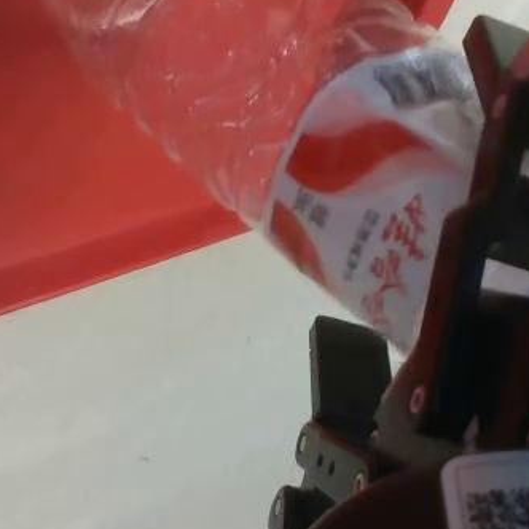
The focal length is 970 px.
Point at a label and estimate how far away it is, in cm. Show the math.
Location: (376, 168)
Opposite edges: (332, 292), (424, 47)
Span in pixels = √((424 − 332)² + (292 − 47)²) = 262 px
Physical span ≈ 6.0 cm
Distance from the camera = focal length × physical span ÷ span in pixels = 970 × 6.0 ÷ 262 = 22.2 cm
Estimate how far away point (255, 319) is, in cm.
52.5
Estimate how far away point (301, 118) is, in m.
0.223
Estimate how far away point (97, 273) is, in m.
0.378
